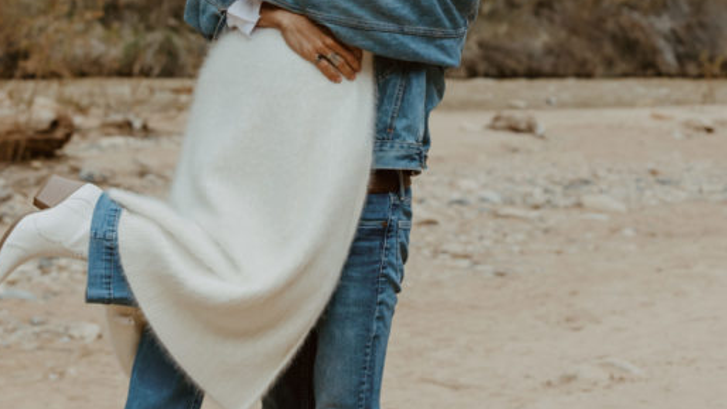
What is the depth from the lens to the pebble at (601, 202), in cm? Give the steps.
Opposite edges: (577, 204), (626, 204)
Actual size across the view ≈ 30.8 cm
Apparent size = 626 − 577 = 49 px
Focal length ≈ 1360 px
Depth = focal length × actual size / apparent size = 1360 × 30.8 / 49 = 854.9 cm
